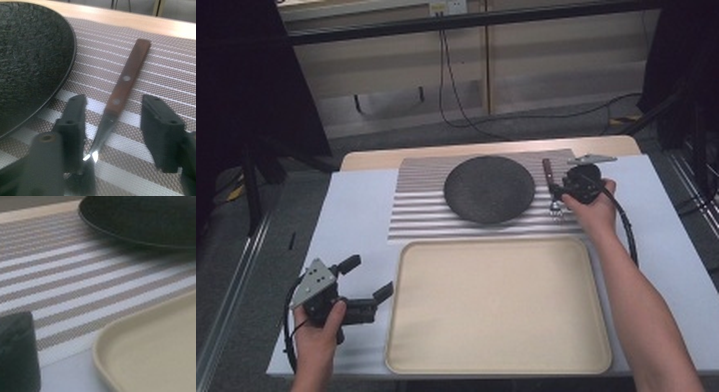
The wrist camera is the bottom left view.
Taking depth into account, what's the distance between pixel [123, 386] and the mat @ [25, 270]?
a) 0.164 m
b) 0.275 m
a

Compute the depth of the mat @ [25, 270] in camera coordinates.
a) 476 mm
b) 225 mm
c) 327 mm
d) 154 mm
c

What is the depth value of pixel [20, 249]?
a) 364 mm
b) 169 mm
a

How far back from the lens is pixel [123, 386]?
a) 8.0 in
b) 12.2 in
a

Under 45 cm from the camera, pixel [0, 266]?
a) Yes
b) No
a

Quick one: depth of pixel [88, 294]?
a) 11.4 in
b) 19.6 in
a

